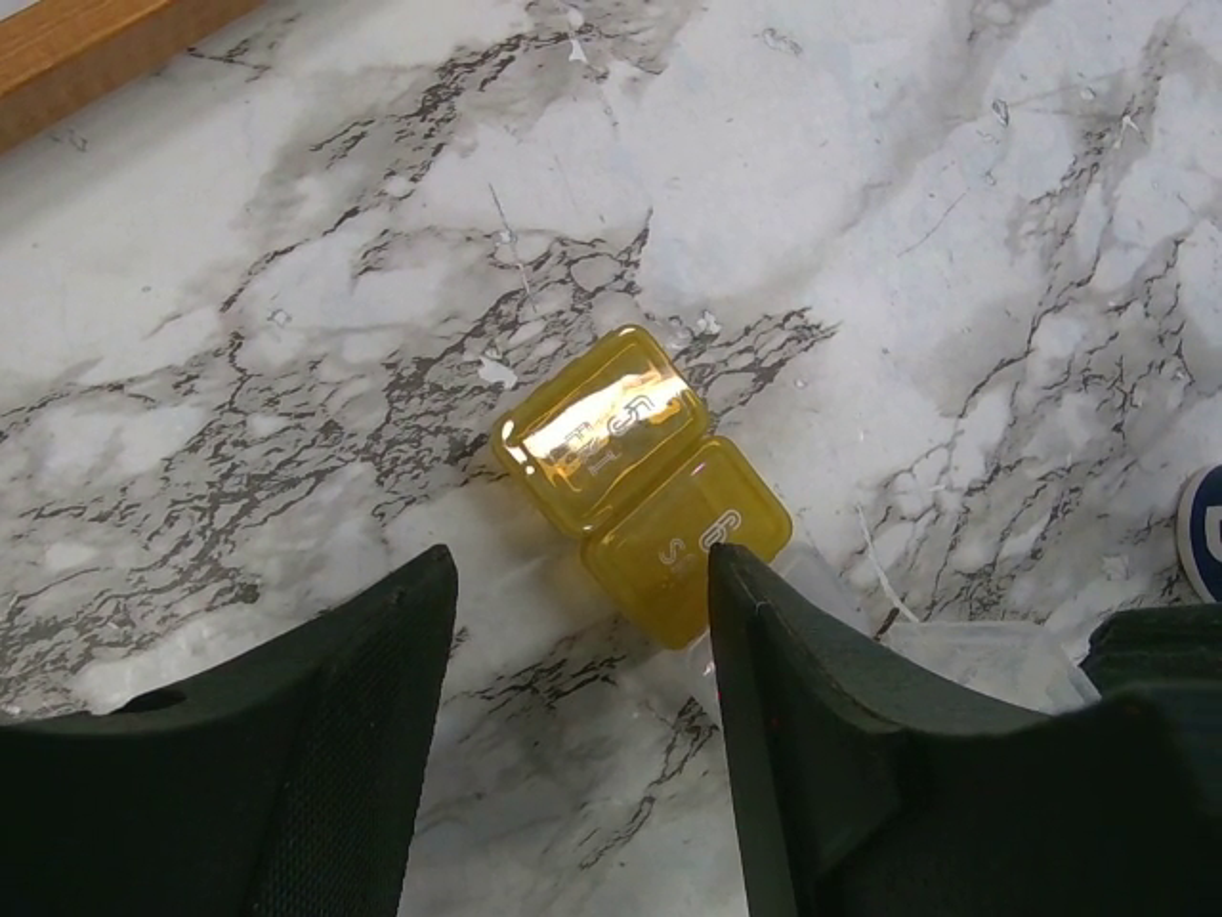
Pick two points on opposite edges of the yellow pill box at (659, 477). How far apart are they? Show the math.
True span ≈ 3.4 cm
Opposite edges: (583, 540), (709, 438)
Apparent span = sqrt((709 - 583)^2 + (540 - 438)^2) = 162 px
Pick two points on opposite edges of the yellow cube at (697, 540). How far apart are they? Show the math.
True span ≈ 4.0 cm
Opposite edges: (620, 607), (764, 484)
Apparent span = sqrt((764 - 620)^2 + (607 - 484)^2) = 189 px
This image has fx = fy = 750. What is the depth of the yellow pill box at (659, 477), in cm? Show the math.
Distance from the camera = focal length * true span / apparent span = 750 * 3.4 / 162 = 15.7 cm
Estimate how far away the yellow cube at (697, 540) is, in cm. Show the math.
Distance from the camera = focal length * true span / apparent span = 750 * 4.0 / 189 = 15.9 cm
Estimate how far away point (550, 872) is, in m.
0.16
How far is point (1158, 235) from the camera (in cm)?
24.9
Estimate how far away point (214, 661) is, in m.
0.14
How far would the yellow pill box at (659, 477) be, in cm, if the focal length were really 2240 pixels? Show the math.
Distance from the camera = focal length * true span / apparent span = 2240 * 3.4 / 162 = 47.0 cm
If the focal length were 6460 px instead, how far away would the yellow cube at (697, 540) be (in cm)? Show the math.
Distance from the camera = focal length * true span / apparent span = 6460 * 4.0 / 189 = 136.7 cm
